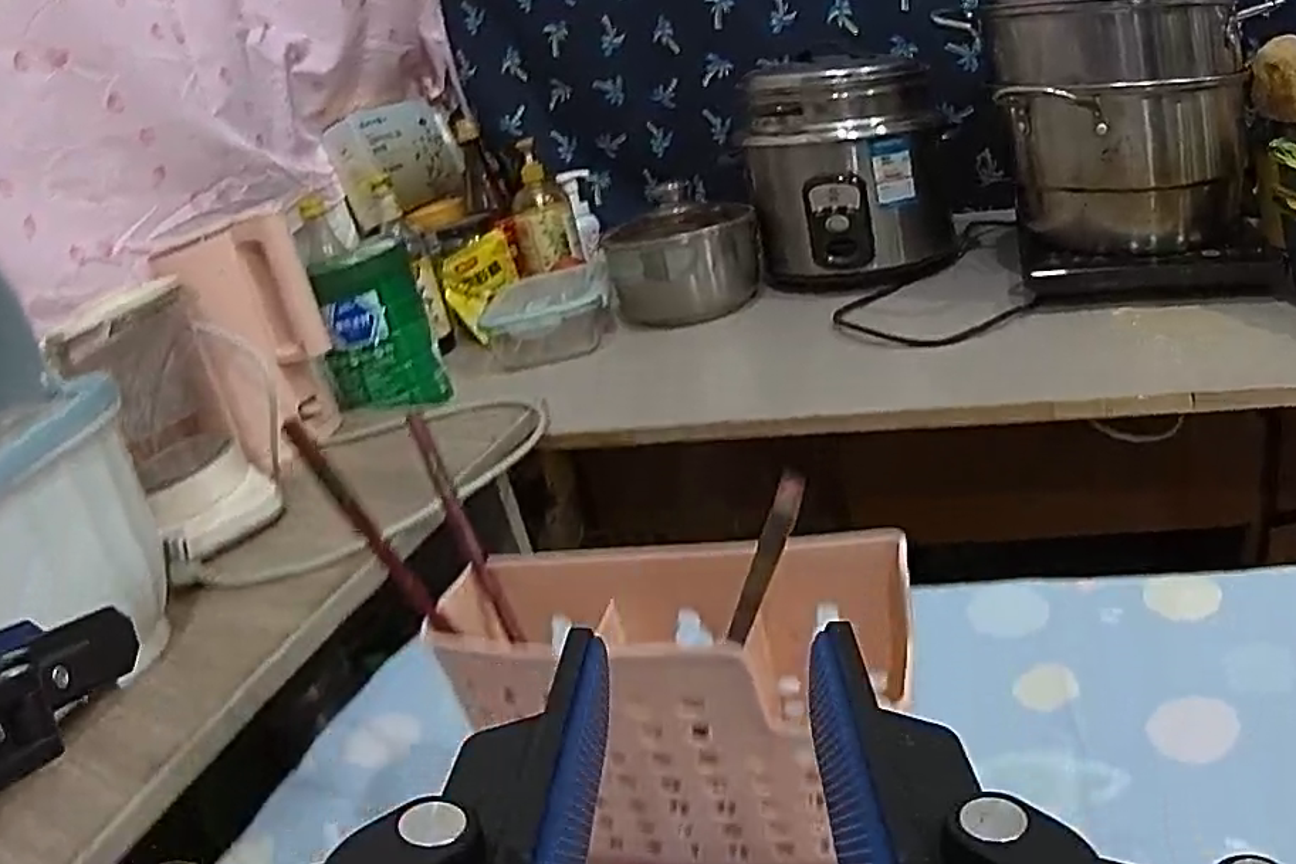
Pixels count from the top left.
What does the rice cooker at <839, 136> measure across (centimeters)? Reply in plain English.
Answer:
The real width of the rice cooker at <839, 136> is roughly 22.0cm.
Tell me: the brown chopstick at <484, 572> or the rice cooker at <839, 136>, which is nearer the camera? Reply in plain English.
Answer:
Checking the brown chopstick at <484, 572> against the rice cooker at <839, 136>, the one with less depth is the brown chopstick.
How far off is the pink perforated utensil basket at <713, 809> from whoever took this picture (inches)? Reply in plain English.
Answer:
The z-distance from the camera to the pink perforated utensil basket at <713, 809> is 12.9in.
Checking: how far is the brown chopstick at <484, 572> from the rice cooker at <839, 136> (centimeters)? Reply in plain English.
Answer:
The brown chopstick at <484, 572> and the rice cooker at <839, 136> are 70.4cm apart.
